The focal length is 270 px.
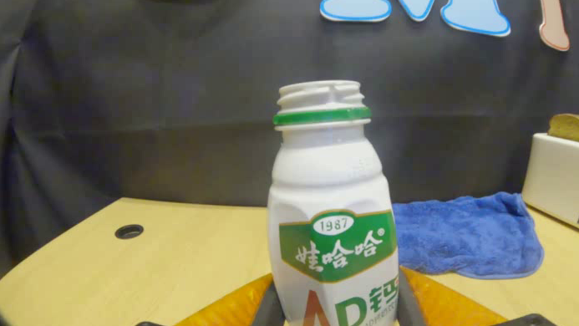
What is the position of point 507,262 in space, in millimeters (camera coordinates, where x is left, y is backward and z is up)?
(-281, -245, -157)

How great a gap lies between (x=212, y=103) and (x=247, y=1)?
0.226 m

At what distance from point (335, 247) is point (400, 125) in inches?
16.04

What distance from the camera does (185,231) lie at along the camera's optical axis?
43.9 centimetres

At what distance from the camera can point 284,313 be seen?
114 millimetres

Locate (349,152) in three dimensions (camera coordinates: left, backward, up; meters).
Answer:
(-0.022, -0.095, 0.004)

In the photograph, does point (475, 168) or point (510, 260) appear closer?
point (510, 260)

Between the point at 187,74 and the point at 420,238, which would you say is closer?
the point at 420,238

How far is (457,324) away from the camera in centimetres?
6.8

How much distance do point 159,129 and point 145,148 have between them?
0.205ft

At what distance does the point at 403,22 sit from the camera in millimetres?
384

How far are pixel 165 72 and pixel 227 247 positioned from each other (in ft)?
1.243

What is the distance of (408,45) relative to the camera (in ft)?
1.298

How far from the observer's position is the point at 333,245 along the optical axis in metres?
0.091

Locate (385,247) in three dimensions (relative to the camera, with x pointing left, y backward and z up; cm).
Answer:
(-3.7, -9.7, -3.9)

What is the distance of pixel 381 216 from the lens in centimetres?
9.6

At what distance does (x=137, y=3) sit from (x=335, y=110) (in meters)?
0.613

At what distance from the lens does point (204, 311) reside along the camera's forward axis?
97 millimetres

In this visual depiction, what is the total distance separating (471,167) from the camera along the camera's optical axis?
0.447m

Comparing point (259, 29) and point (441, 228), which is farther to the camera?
point (259, 29)

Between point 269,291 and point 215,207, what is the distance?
1.477 ft
